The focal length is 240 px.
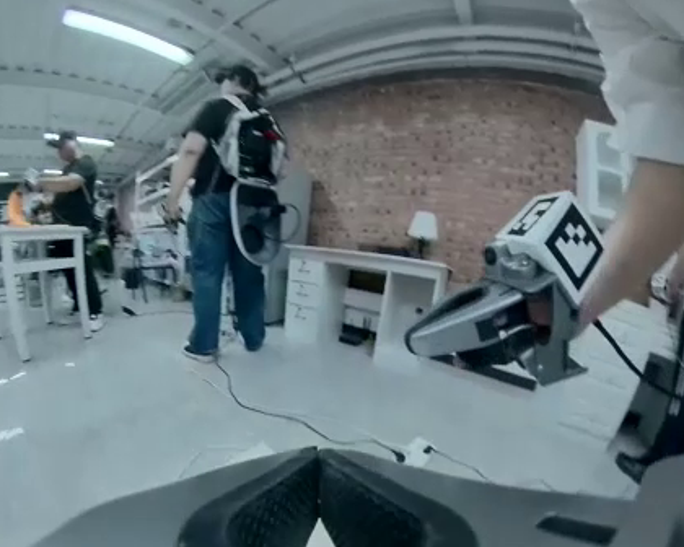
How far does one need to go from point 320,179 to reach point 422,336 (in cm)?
260.8

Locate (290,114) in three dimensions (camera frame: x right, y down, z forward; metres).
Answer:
(-0.559, -1.924, 2.762)

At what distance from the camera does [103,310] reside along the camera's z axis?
6.069 feet

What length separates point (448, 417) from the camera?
1.061m

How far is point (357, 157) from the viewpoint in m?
2.371

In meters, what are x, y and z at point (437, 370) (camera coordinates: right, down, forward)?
(0.723, 0.691, 1.684)

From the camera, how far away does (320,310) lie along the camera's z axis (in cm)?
191.6

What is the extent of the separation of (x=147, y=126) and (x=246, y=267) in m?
4.521

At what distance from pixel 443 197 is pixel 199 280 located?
6.261ft

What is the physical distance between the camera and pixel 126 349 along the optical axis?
1.198 meters

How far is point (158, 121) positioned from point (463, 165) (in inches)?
185.54

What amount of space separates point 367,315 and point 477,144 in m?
1.730

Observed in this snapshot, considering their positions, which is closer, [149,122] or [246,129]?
[246,129]

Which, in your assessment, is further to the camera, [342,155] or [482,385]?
[342,155]

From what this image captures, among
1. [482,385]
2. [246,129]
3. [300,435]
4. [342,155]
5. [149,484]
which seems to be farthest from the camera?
[342,155]

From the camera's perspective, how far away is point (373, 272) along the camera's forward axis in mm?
2190

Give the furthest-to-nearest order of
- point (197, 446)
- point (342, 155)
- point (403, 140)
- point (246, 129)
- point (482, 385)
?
point (342, 155) > point (403, 140) > point (482, 385) > point (246, 129) > point (197, 446)

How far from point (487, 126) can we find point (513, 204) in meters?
0.679

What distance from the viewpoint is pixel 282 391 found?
110.3 centimetres

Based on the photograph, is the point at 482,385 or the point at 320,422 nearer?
the point at 320,422

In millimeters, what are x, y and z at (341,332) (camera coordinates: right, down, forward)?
(-3, 555, 2261)

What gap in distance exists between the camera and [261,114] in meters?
1.204

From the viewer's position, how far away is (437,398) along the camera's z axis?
1.256m
